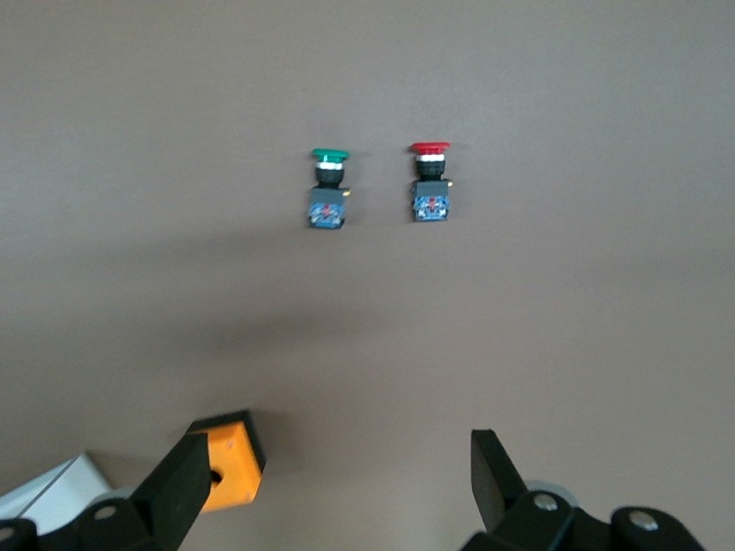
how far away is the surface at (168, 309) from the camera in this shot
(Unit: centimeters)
Roughly 50.2 centimeters

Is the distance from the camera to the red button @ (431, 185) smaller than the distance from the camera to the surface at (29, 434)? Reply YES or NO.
YES

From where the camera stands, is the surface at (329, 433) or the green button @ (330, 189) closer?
The green button @ (330, 189)

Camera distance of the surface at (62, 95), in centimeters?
Roughly 44.8 centimeters

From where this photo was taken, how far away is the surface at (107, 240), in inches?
Roughly 19.0 inches

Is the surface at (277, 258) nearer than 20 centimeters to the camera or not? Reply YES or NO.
NO

